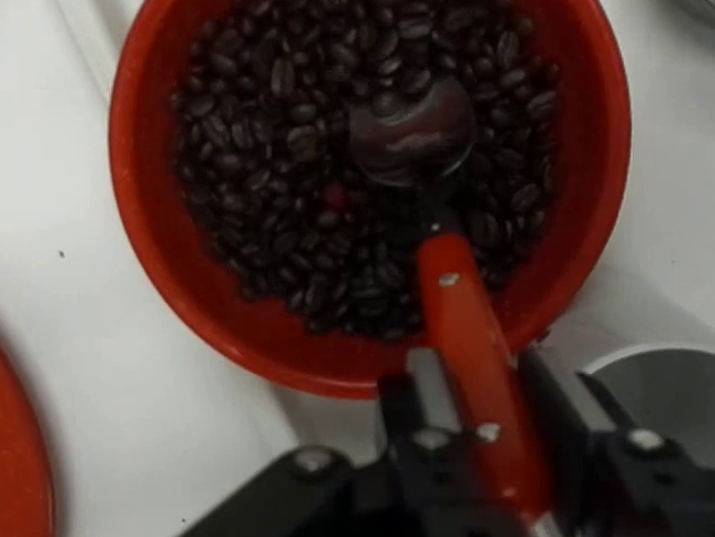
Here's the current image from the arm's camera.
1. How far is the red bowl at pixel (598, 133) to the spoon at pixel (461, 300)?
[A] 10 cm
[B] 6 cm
A
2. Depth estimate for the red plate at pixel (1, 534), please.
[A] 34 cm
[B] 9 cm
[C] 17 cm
A
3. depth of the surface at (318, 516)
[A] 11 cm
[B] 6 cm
A
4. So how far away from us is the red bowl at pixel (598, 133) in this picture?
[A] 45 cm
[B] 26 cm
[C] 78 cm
B
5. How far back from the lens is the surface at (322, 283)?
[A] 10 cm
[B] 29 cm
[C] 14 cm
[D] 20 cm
B
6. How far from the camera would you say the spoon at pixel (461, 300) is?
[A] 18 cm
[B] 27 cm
A
